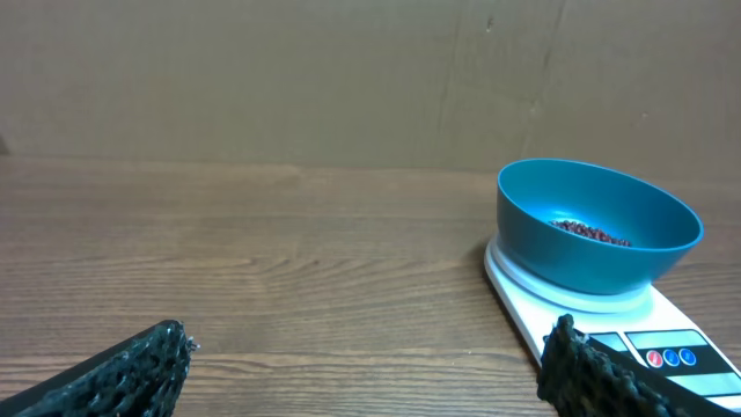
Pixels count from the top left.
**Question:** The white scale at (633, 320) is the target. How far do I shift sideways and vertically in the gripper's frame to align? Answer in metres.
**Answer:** 0.224 metres to the right; 0.153 metres down

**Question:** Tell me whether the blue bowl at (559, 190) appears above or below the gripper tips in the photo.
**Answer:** above

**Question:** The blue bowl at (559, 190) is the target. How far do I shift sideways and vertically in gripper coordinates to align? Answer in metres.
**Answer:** 0.209 metres to the right; 0.093 metres down

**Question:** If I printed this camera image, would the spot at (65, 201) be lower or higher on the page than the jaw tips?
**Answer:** higher

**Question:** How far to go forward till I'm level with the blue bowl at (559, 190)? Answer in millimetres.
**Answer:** 315 millimetres

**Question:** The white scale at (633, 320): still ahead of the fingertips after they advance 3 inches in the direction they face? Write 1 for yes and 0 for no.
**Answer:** 1

